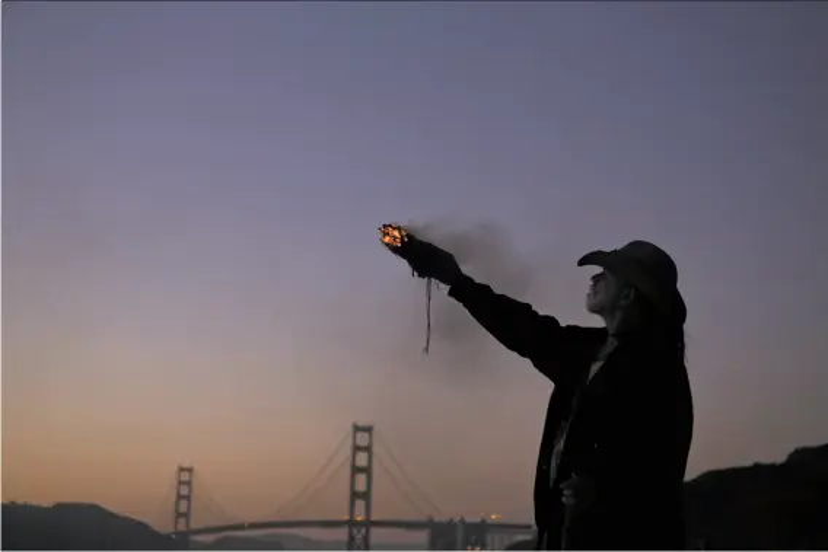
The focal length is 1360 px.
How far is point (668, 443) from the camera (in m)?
4.296
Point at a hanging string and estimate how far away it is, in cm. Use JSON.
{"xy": [427, 315], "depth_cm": 501.3}
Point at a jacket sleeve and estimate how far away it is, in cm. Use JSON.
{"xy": [526, 329], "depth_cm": 470.5}
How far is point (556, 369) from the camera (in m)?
4.687
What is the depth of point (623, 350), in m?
4.452
